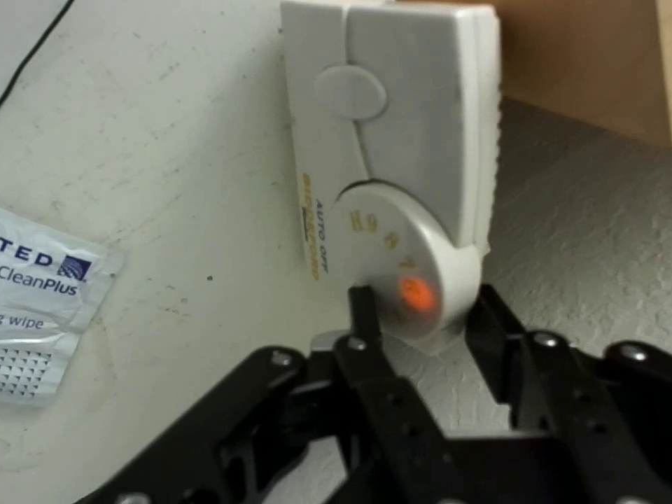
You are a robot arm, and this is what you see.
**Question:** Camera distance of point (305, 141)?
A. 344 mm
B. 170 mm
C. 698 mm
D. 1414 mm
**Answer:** B

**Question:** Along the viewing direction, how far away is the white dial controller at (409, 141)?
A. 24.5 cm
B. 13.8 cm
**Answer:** B

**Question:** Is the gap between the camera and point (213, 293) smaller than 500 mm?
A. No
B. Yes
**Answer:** B

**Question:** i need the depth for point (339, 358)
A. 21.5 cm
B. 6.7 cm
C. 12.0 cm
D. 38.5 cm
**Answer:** C

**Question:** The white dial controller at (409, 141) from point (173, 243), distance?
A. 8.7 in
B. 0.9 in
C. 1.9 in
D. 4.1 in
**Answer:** D

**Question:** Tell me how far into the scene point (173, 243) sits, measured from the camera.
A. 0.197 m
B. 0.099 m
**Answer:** A

